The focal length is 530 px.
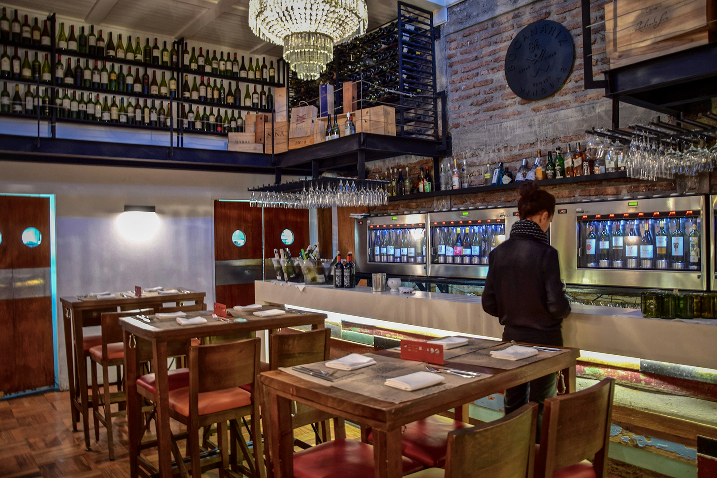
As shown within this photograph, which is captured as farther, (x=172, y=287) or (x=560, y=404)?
(x=172, y=287)

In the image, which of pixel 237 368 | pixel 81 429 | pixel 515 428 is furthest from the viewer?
pixel 81 429

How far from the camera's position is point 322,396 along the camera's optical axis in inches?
67.1

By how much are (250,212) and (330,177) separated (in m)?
3.29

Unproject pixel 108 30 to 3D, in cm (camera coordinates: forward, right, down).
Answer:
(678, -323, -269)

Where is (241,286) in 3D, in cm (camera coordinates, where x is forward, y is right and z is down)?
(748, -166, 68)

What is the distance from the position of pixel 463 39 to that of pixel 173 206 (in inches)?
165

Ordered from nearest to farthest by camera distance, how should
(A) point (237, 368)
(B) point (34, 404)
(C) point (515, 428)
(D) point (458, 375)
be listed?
(C) point (515, 428), (D) point (458, 375), (A) point (237, 368), (B) point (34, 404)

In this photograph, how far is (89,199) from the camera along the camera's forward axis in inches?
248

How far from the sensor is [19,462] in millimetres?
3830

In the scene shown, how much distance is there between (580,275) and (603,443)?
2.99 metres

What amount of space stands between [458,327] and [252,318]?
140cm

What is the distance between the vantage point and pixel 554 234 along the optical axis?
478 centimetres

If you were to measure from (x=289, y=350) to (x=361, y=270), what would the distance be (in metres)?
4.31

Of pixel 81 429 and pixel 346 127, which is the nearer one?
pixel 81 429

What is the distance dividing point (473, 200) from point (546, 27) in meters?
1.88

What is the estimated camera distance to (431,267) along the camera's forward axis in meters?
5.87

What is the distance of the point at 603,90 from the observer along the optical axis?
4.68m

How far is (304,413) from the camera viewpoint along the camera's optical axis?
92.3 inches

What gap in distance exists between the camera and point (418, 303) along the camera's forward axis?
387 cm

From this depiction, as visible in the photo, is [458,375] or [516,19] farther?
[516,19]

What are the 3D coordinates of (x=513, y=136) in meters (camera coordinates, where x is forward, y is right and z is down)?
(5.55, 1.63, -1.09)

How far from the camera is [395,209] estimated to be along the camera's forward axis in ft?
22.6
